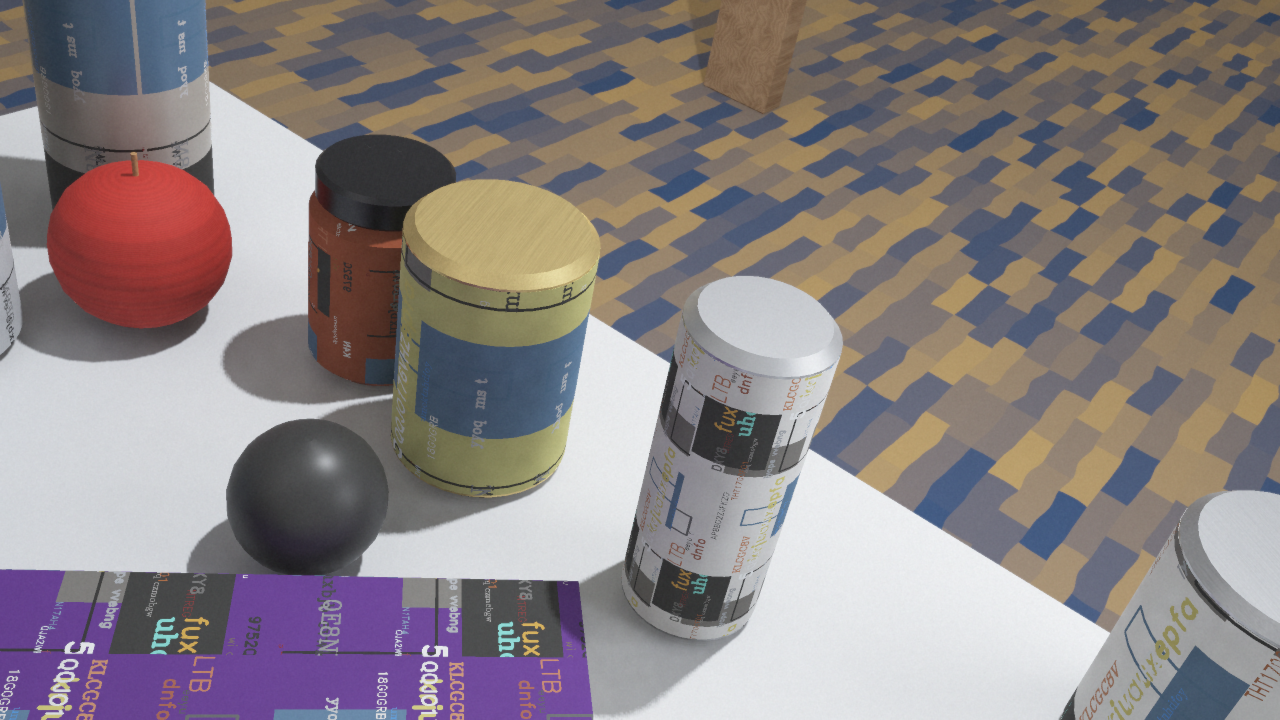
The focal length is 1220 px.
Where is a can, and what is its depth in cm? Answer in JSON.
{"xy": [490, 334], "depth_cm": 44.0}
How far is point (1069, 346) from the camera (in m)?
2.011
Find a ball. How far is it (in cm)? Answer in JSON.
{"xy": [307, 497], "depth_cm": 41.3}
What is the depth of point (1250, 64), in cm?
328.8
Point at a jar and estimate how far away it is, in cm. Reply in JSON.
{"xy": [363, 248], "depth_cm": 48.8}
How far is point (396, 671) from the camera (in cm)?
39.2
